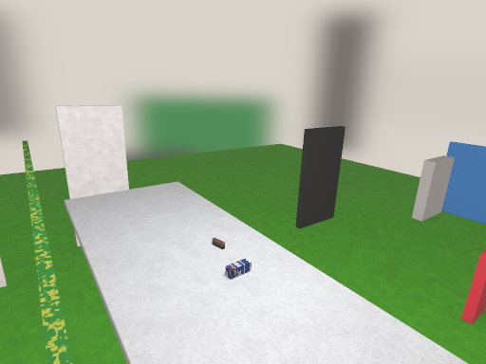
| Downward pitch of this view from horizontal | 18° |
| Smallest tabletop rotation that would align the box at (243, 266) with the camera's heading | 52° |
